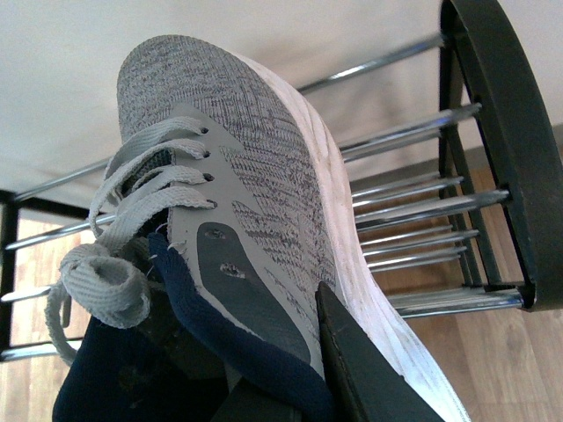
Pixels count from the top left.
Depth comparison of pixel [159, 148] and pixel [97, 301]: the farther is pixel [159, 148].
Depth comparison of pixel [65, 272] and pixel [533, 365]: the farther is pixel [533, 365].
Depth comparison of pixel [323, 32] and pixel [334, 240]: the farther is pixel [323, 32].
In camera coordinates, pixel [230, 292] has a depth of 2.8 inches.
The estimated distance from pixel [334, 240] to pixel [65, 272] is 3.3 inches.
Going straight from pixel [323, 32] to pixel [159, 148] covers 7.9 inches.
